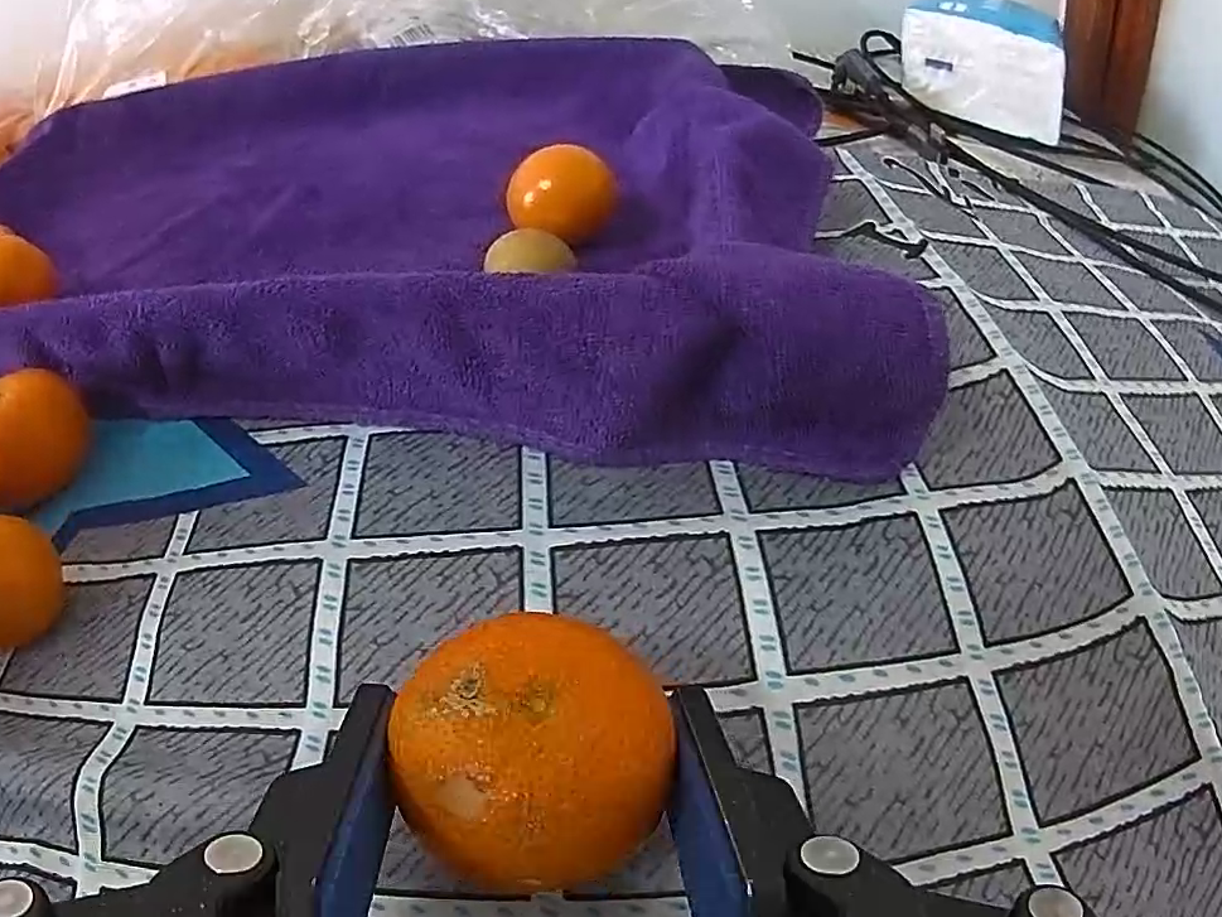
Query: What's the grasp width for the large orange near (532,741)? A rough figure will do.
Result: ~0.04 metres
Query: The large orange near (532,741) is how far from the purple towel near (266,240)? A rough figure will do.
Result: ~0.22 metres
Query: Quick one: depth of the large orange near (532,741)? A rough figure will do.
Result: ~0.09 metres
